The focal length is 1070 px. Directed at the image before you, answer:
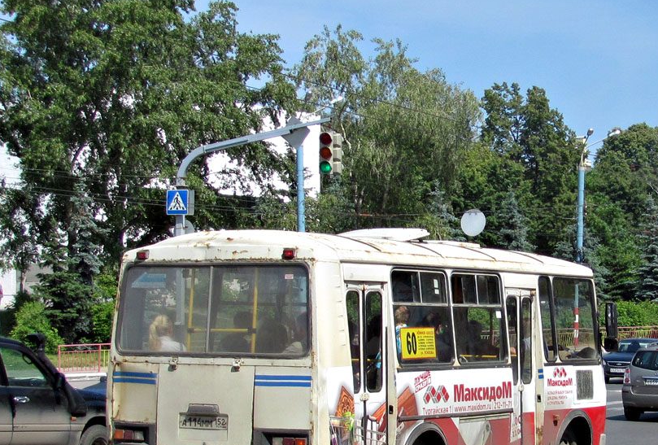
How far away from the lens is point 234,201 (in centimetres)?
5142

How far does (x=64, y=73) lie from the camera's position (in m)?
45.1

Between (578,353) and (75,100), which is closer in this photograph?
(578,353)

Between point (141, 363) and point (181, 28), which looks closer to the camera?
point (141, 363)

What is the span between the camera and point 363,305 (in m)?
9.89

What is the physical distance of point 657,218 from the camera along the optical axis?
63.6 m

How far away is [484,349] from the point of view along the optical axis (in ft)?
37.7

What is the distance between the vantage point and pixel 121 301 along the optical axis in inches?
406

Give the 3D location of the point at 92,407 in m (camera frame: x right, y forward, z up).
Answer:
(-3.08, 14.05, -2.41)

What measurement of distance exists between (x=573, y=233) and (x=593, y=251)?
138 inches

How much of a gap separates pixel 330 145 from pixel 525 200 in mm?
59158

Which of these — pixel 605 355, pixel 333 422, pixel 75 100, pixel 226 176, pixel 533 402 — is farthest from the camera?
pixel 226 176

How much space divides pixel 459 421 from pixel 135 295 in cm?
350

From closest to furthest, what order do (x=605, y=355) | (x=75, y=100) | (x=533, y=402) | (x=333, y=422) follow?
(x=333, y=422) < (x=533, y=402) < (x=605, y=355) < (x=75, y=100)

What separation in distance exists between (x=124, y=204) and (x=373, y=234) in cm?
3703

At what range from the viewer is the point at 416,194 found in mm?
58810

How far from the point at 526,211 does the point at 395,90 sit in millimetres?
21984

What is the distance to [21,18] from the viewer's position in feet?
147

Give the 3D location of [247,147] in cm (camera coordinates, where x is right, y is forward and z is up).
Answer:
(-390, 5195, 359)

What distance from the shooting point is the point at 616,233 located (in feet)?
255

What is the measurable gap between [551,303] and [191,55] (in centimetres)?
3951

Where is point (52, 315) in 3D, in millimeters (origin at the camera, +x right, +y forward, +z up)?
(-11003, 43110, -3698)

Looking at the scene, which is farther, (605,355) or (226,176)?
(226,176)
